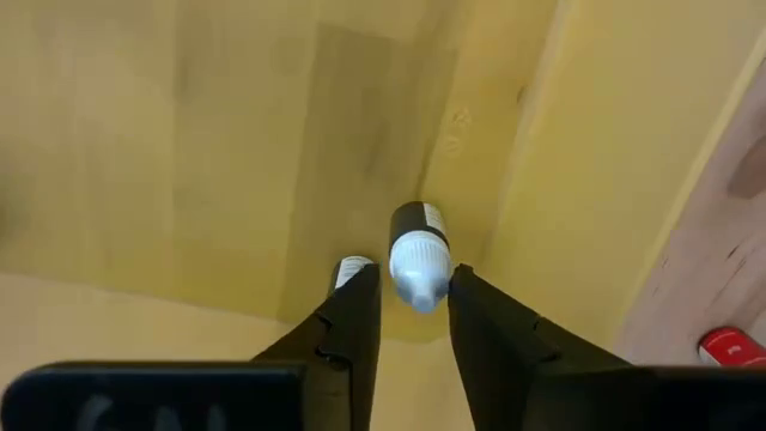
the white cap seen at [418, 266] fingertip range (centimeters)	1.0
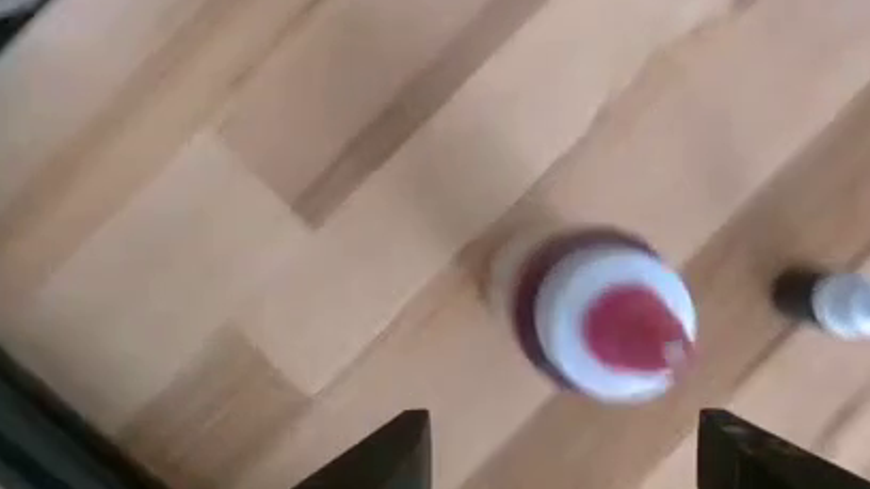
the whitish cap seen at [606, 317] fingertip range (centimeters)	2.3
